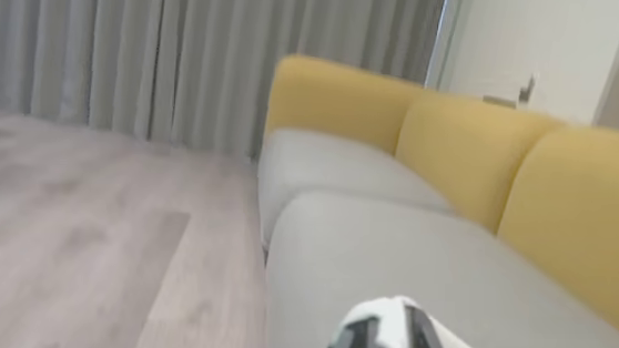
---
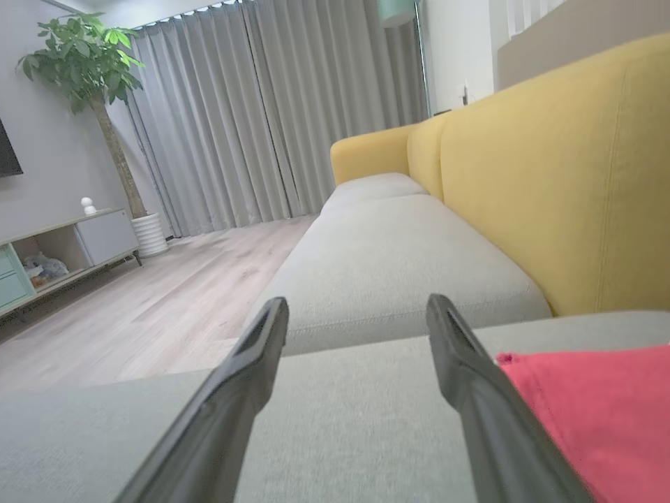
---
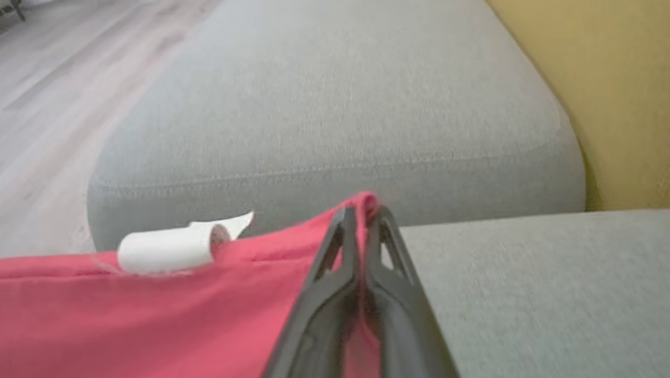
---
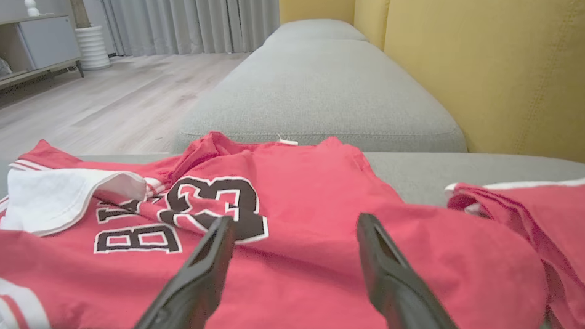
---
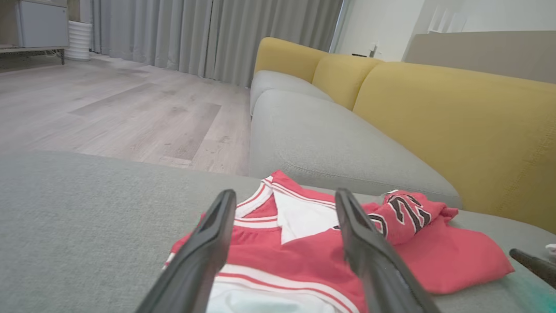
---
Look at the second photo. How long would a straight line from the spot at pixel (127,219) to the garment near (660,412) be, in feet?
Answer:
~10.7 ft
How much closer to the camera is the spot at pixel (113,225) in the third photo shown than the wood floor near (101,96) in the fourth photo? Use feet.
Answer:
5.4 ft
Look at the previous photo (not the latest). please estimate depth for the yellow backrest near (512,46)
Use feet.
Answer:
~1.6 ft
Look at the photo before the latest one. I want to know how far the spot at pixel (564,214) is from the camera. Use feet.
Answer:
~0.6 ft
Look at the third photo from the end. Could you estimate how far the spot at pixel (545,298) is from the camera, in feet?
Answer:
~0.7 ft
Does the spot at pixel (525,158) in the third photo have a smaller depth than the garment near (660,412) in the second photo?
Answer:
no
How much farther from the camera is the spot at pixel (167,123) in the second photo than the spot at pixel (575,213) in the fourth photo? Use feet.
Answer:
11.3 ft
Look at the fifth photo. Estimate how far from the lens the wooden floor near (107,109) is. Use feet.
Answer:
~5.1 ft
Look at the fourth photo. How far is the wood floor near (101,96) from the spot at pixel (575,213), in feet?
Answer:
~8.1 ft
